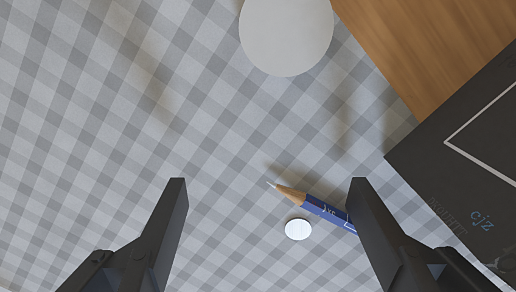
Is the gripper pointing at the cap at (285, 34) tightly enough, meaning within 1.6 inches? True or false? false
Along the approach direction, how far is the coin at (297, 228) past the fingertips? 0.4 inches
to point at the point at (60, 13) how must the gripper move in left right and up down left: 4.2 inches, up: 3.4 inches
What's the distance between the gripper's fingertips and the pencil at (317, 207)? 1.4 inches
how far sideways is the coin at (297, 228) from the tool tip right: 0.8 inches
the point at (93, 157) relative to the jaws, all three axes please left: 4.4 inches, up: 0.2 inches, forward: 1.2 inches
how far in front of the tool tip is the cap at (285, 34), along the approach 0.7 inches
